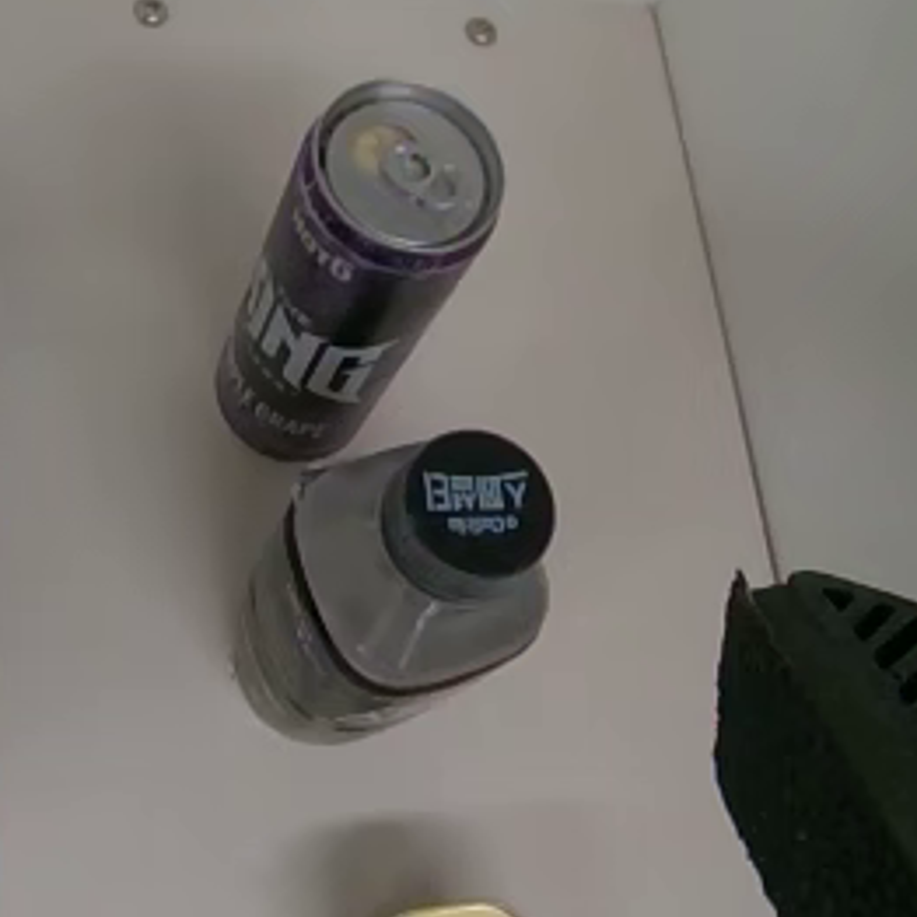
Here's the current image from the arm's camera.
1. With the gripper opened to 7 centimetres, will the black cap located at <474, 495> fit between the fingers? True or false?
true
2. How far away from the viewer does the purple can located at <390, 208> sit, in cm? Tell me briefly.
Estimated at 36.8 centimetres.
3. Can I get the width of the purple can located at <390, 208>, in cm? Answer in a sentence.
It's about 5.3 centimetres across.
